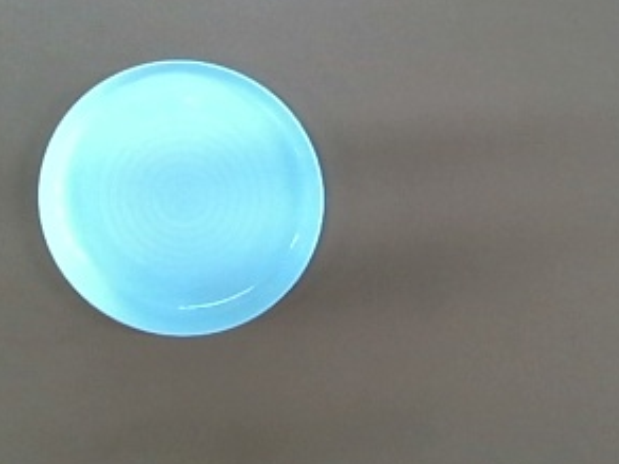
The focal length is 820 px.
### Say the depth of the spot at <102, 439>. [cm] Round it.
Approx. 59 centimetres

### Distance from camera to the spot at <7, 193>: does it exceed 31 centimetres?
Yes

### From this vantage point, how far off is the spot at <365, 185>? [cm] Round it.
Approx. 56 centimetres

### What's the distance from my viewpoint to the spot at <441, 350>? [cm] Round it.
Approx. 60 centimetres

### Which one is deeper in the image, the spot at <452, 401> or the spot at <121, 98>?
The spot at <452, 401>

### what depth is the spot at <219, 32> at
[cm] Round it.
Approx. 53 centimetres

